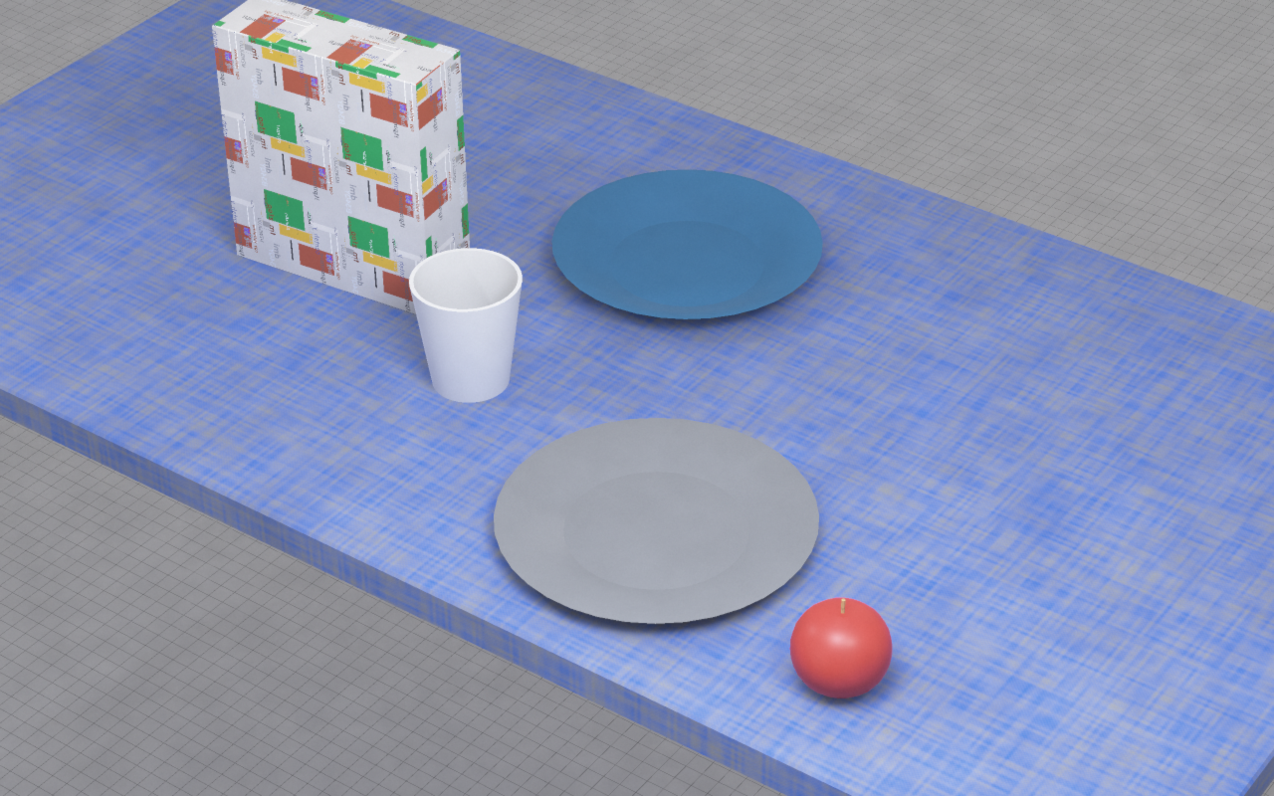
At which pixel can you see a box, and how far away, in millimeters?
[340, 146], 2046 millimeters

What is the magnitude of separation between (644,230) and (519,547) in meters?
0.407

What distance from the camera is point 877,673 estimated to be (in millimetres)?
1736

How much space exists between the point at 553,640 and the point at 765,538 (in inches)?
6.58

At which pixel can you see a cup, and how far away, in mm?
[467,320], 1957 mm

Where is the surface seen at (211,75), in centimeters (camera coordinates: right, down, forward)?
(-36.3, -27.6, 239.0)

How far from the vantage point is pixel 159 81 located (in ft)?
7.817

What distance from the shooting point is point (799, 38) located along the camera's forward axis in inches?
162.07

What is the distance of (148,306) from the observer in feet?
6.930

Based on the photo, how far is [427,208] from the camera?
80.41 inches

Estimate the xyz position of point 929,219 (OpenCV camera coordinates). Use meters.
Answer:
(0.230, -0.140, 2.202)

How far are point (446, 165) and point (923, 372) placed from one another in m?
0.379

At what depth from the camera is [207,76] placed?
238.9cm

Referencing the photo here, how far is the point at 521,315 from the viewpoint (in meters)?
2.100

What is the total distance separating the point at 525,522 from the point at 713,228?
0.396 m

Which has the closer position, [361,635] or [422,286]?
[422,286]

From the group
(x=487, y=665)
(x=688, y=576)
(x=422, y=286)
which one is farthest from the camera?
(x=487, y=665)

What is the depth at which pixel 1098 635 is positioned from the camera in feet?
5.930

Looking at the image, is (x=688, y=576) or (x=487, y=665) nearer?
(x=688, y=576)
